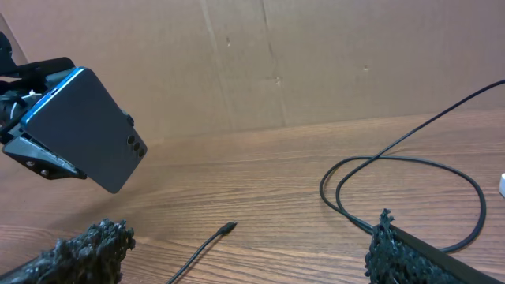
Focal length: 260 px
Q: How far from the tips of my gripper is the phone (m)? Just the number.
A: 0.229
